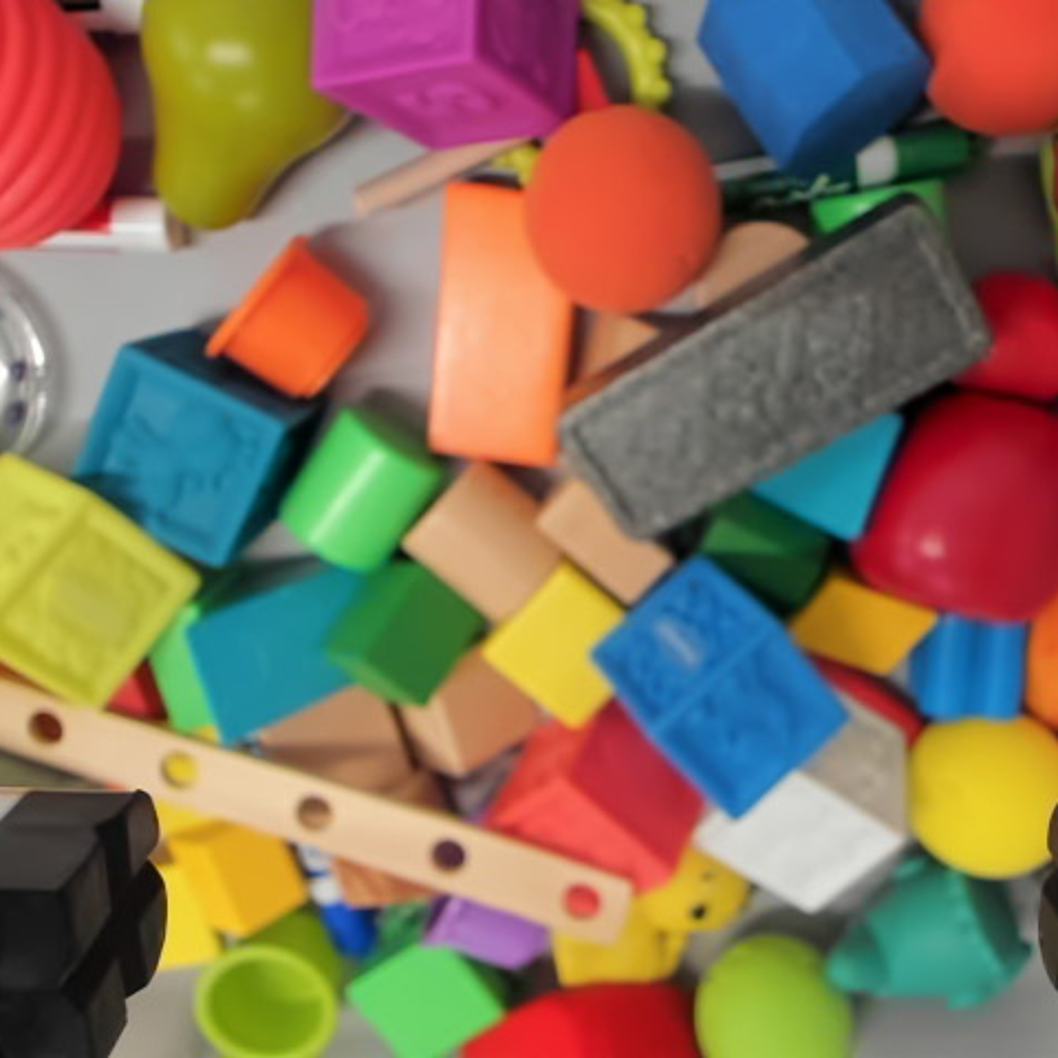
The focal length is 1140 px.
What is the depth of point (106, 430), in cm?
35.2
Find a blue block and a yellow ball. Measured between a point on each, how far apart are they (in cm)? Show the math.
Blue block: at (713, 677), depth: about 34.2 cm
Yellow ball: at (992, 781), depth: about 40.0 cm
Difference across the image: about 10.8 cm
Depth difference = 40.0 - 34.2 = 5.8 cm
Distance = sqrt(difference across the image^2 + depth difference^2) = sqrt(10.8^2 + 5.8^2) = 12.3 cm
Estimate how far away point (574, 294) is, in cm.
33.8
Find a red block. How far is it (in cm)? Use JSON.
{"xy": [589, 794], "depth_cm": 37.3}
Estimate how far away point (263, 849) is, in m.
0.42
